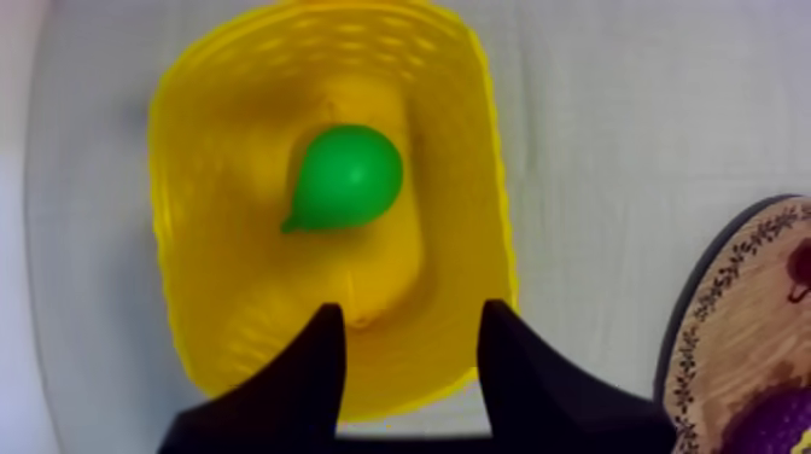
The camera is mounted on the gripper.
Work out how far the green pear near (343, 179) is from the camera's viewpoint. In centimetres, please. The depth is 28.0 centimetres.
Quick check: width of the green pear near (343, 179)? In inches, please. About 2.7 inches, judging by the image.
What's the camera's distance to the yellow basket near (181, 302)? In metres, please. The camera is 0.242 metres from the yellow basket near (181, 302).
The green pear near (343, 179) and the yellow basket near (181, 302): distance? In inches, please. Around 4.8 inches.
